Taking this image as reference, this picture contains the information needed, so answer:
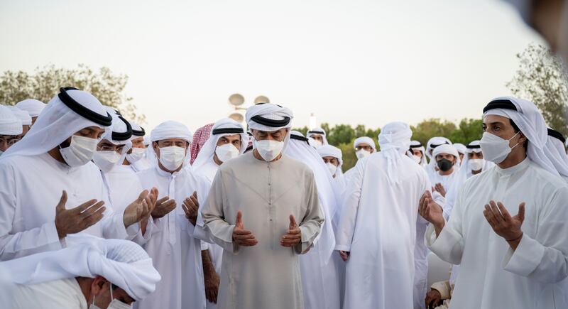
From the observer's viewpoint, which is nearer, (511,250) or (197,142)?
(511,250)

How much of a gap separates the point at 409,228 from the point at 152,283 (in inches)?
144

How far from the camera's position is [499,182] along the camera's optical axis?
3617 millimetres

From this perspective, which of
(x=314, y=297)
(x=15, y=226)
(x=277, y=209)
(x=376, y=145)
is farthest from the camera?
(x=376, y=145)

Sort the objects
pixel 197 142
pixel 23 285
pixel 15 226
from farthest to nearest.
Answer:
pixel 197 142 > pixel 15 226 > pixel 23 285

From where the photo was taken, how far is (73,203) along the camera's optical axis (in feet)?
11.4

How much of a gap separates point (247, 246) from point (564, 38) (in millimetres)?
3460

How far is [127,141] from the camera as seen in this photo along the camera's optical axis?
484 centimetres

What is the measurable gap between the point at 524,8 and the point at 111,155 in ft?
13.9

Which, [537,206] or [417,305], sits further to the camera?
[417,305]

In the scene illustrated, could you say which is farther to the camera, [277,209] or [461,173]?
[461,173]

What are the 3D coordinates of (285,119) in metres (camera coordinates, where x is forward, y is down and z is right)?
(4.32, -0.29, 0.01)

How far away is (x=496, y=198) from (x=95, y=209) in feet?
8.54

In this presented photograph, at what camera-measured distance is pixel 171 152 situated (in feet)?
15.9

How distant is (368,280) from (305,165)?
184 centimetres

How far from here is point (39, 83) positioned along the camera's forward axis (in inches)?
891

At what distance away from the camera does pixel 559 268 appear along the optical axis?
3.10 metres

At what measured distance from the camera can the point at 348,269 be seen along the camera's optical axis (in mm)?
5676

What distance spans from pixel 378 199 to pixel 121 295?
11.6ft

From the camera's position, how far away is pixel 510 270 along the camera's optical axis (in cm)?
314

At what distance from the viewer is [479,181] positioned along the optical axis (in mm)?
3818

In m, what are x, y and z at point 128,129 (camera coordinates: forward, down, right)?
(4.85, -0.23, -1.44)

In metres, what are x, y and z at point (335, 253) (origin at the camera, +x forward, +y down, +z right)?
(5.94, 1.12, 0.58)
